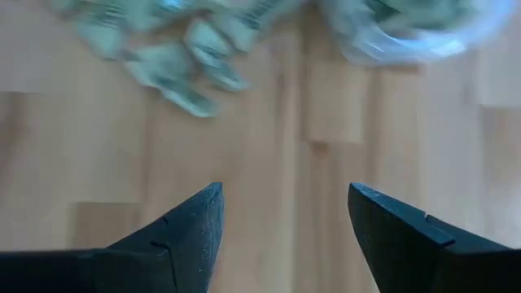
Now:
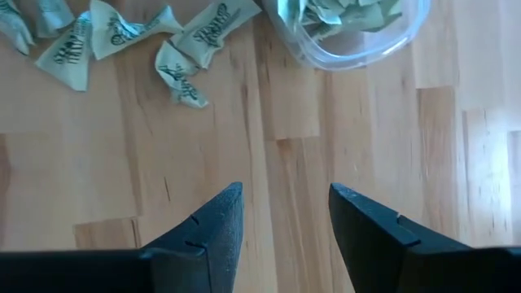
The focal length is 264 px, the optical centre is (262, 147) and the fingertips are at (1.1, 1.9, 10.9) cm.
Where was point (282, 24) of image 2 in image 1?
[336, 8]
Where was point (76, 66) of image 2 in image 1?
[111, 31]
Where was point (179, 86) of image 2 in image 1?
[212, 63]
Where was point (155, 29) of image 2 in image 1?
[197, 4]
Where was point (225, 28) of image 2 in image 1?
[270, 11]
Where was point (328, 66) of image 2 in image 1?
[385, 56]
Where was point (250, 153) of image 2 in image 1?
[279, 152]
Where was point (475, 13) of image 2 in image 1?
out of view
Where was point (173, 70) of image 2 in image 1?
[209, 47]
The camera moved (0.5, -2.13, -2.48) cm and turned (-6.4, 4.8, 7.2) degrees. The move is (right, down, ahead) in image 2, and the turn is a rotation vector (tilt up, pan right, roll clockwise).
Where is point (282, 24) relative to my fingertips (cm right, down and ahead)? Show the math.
Same point in image 1: (336, 8)
Lens distortion: small
Without the rotation = (336, 8) rotated by (6.4, -4.8, -7.2) degrees = (296, -37)
Parallax in y = -37 − 24 = -61 px
Pixels from centre = -37 − 147 = -184 px
Depth = (focal length × move down − pixels from centre × move ahead) ÷ parallax = (264 × (-2.13) − (-184) × (-2.48)) ÷ (-61) = (-562.32 − 456.32) ÷ (-61) = -1018.64 ÷ (-61) = 16.7 cm
Right of the camera = (x − centre x) × depth ÷ focal length = (282 − 262) × 16.7 ÷ 264 = 1.3 cm
Down from the camera = (y − centre y) × depth ÷ focal length = (24 − 147) × 16.7 ÷ 264 = -7.8 cm
Offset = (right, down, depth) − fingertips = (1.3, -7.8, 16.7) − (1.1, 1.9, 10.9) = (0.2, -9.7, 5.8) cm
If I closed now, would that point be between the fingertips? no
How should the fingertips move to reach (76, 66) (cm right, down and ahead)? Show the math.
Same point in image 1: (111, 31)
Lens distortion: small
Without the rotation = (111, 31) rotated by (6.4, -4.8, -7.2) degrees = (53, 10)
Parallax in y = 10 − 66 = -56 px
Pixels from centre = 10 − 147 = -137 px
Depth = (focal length × move down − pixels from centre × move ahead) ÷ parallax = (264 × (-2.13) − (-137) × (-2.48)) ÷ (-56) = (-562.32 − 339.76) ÷ (-56) = -902.08 ÷ (-56) = 16.1 cm
Right of the camera ≈ -11.5 cm
Down from the camera ≈ -5.0 cm
Offset = (right, down, depth) − fingertips = (-11.5, -5.0, 16.1) − (1.1, 1.9, 10.9) = (-12.6, -6.9, 5.2) cm
If I closed now, would that point be between the fingertips? no
